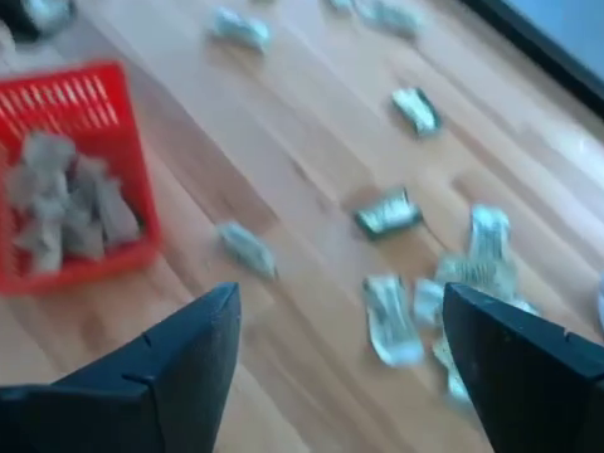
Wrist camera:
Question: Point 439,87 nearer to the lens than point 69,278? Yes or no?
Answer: no

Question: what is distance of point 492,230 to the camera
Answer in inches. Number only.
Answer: 13.1

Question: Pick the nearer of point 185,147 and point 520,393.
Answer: point 520,393

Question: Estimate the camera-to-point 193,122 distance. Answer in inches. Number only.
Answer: 13.8

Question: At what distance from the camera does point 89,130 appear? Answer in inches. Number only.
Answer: 12.6

